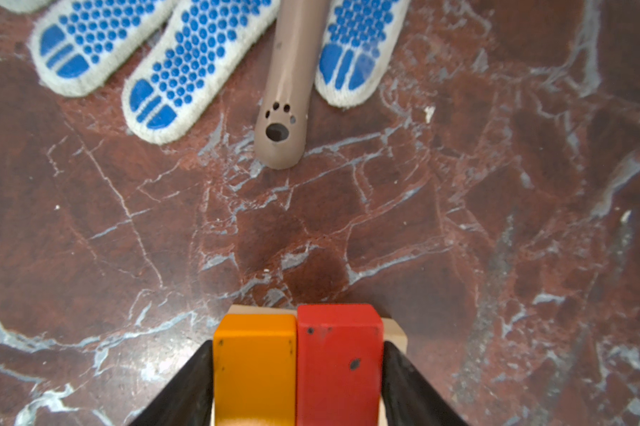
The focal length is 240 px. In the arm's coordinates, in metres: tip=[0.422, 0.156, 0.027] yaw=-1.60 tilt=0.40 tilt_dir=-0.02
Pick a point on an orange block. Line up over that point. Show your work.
Orange block: pixel (254, 368)
Where the gripper would land: (292, 352)
Error right in the image: about -0.013 m
Error up in the image: about 0.003 m
Image right, in the arm's axes = (cos(yaw), sin(yaw)) = (cos(-1.60), sin(-1.60)) = (-0.029, -1.000)
Image up, in the arm's axes = (-sin(yaw), cos(yaw)) = (1.000, -0.029)
Move = error right * image right + error up * image up = -0.013 * (-0.029, -1.000) + 0.003 * (1.000, -0.029) = (0.003, 0.013) m
Goal = tip + move = (0.422, 0.156) + (0.003, 0.013) = (0.425, 0.169) m
Length of the move = sqrt(0.003^2 + 0.013^2) = 0.013 m
Already lined up (within 0.02 m)? 0.013 < 0.02, so yes
